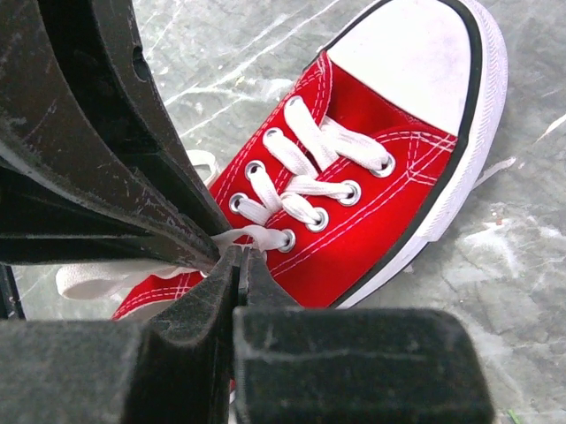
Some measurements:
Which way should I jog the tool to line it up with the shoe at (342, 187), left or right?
Right
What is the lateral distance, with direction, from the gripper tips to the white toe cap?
Right 2.4 inches
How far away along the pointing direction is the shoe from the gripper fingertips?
0.8 inches
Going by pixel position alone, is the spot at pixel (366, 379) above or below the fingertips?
Below
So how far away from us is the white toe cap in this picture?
5.6 inches
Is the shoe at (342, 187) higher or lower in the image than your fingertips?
Higher
